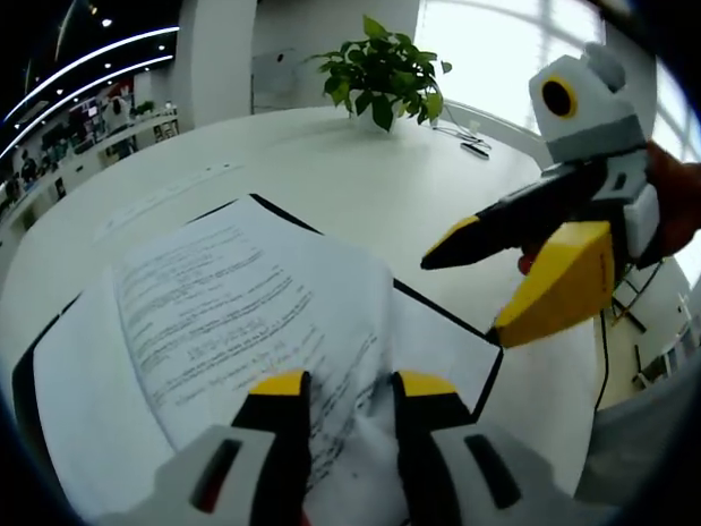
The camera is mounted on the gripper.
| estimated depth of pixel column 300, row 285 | 17.2 centimetres. |
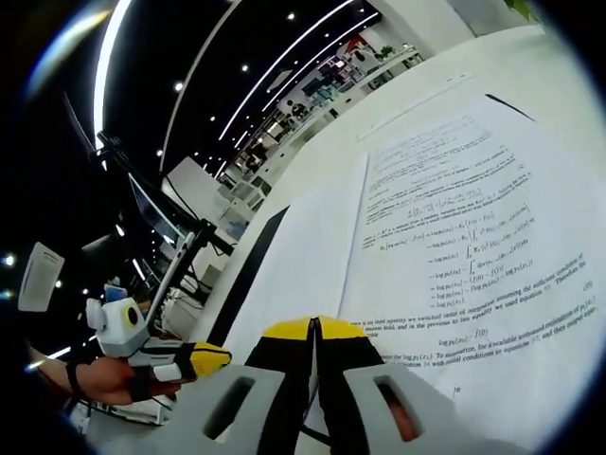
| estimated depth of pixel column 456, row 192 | 10.5 centimetres. |
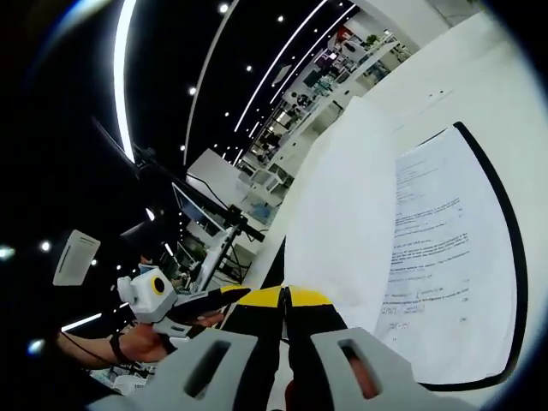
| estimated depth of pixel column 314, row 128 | 280.2 centimetres. |
